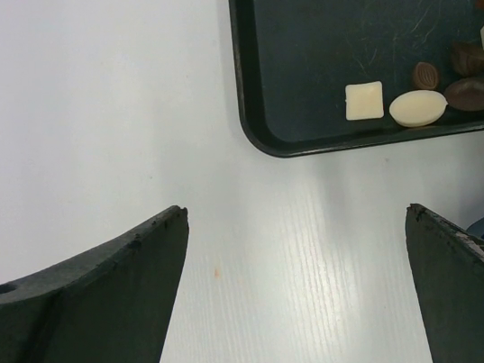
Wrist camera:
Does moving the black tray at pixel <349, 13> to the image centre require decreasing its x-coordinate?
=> yes
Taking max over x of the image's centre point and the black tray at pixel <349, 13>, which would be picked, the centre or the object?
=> the object
